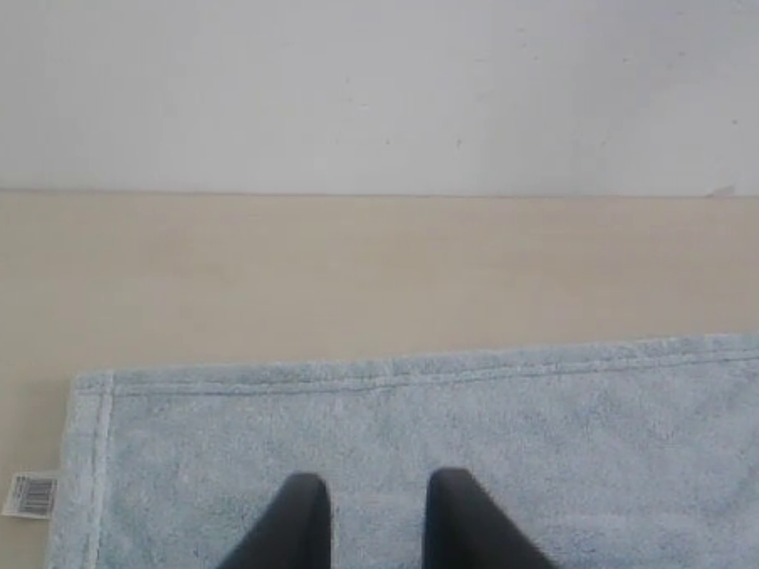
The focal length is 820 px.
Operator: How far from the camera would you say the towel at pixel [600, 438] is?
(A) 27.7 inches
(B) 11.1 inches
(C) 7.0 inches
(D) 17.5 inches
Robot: D
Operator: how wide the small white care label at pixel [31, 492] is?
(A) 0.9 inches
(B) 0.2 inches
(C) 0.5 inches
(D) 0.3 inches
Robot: A
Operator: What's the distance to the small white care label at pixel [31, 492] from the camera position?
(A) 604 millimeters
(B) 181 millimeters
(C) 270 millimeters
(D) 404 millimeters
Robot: D
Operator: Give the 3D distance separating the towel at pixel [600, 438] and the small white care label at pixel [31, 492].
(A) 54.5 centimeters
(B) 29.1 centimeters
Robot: B
